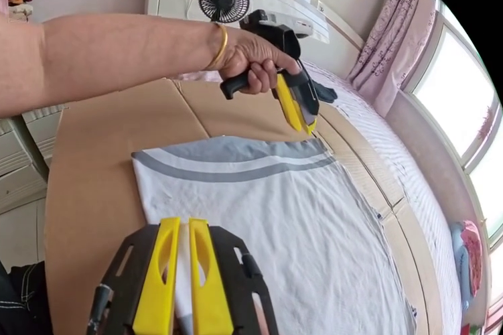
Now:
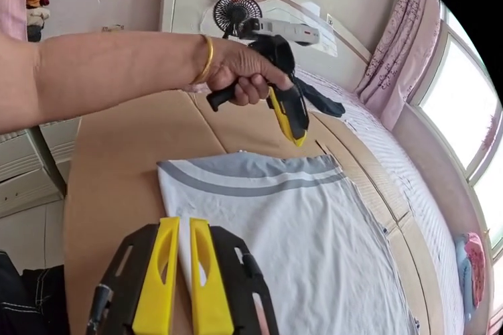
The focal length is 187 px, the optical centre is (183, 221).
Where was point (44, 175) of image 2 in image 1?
[33, 171]
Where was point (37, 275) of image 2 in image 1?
[23, 271]
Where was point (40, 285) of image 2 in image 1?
[25, 281]
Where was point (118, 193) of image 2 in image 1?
[96, 185]
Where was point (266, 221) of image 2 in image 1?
[250, 207]
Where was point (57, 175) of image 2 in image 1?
[45, 170]
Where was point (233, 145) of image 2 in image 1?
[216, 129]
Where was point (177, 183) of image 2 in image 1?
[152, 172]
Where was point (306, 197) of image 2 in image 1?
[293, 182]
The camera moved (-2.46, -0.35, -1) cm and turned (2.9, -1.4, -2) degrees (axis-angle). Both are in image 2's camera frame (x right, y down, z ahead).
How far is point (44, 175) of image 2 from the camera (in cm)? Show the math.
Match in image 1: (33, 171)
Lens distortion: too large to triangulate
Estimated depth ≈ 94.2 cm
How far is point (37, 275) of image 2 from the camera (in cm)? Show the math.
Match in image 1: (23, 271)
Lens distortion: too large to triangulate
Estimated depth ≈ 30.5 cm
